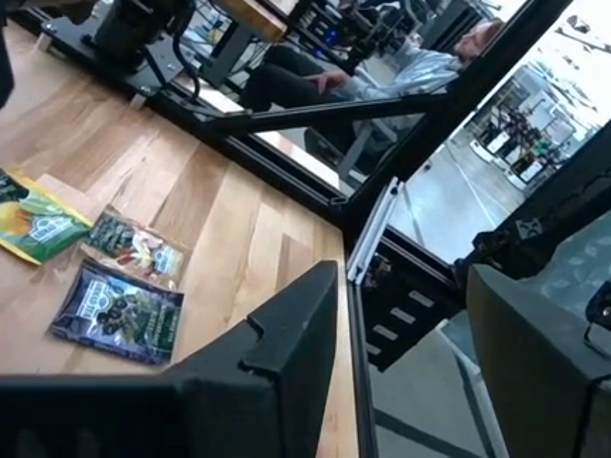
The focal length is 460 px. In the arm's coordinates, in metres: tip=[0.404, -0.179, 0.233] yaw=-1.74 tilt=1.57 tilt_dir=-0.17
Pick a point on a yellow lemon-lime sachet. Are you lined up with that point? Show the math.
Yellow lemon-lime sachet: at (2, 202)
Where the gripper would land if lowered straight down: below the image
Offset right in the image ≈ -0.170 m
Offset up in the image ≈ 0.198 m
Image right, in the arm's axes = (cos(yaw), sin(yaw)) = (cos(-1.74), sin(-1.74)) = (-0.168, -0.986)
Image up, in the arm's axes = (-sin(yaw), cos(yaw)) = (0.986, -0.168)
Move = offset right × image right + offset up × image up = -0.170 × (-0.168, -0.986) + 0.198 × (0.986, -0.168) = (0.224, 0.134) m
Goal = tip + move = (0.404, -0.179) + (0.224, 0.134) = (0.628, -0.045) m
Length of the move = √(0.224² + 0.134²) = 0.261 m
Lined up (within 0.02 m)? 0.261 ≥ 0.02, so no
